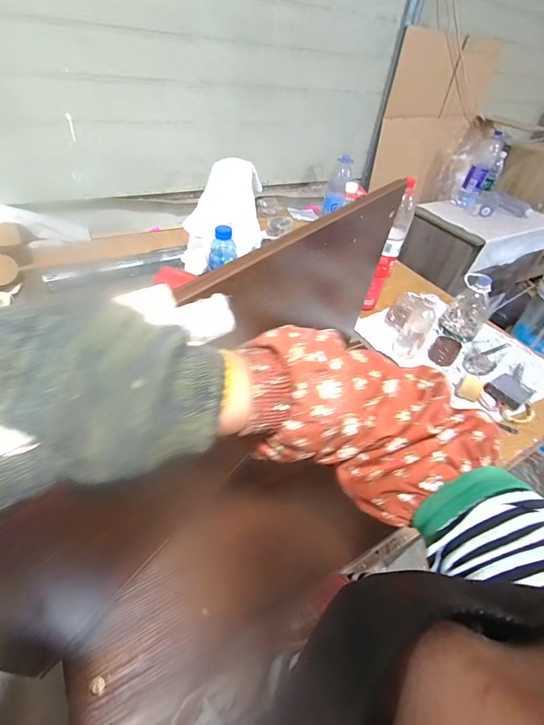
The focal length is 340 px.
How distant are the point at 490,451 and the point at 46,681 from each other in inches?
20.59

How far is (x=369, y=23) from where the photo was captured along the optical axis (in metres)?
1.213

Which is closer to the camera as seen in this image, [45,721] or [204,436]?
[204,436]

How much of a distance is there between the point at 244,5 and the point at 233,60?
125mm

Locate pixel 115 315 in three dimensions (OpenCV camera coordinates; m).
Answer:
(-0.086, -0.026, 0.187)

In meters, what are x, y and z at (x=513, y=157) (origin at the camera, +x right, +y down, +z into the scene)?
(1.452, -1.236, 2.065)

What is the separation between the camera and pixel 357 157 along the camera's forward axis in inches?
58.70

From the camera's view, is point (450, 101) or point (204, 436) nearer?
point (204, 436)

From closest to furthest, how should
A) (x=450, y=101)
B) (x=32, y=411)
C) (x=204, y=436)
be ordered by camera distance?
(x=32, y=411), (x=204, y=436), (x=450, y=101)

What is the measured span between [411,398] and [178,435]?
170 mm

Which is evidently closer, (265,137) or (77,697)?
(77,697)

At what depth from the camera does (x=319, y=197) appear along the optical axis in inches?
56.83

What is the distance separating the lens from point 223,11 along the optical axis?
96.2cm

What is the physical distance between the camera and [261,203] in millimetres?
1345

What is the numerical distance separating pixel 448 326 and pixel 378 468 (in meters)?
0.791

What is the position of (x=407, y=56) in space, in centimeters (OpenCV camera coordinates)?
(54.4, -122.8, 137.4)

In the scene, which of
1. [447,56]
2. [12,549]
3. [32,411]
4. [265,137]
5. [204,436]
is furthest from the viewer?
[447,56]

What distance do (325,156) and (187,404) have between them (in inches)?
60.60

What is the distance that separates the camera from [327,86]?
1.273 m

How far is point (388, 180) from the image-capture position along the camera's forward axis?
150.2cm

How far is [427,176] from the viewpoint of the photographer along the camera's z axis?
1690 mm

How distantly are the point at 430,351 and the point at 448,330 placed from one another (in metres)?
0.130

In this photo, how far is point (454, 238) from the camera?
148.7 centimetres
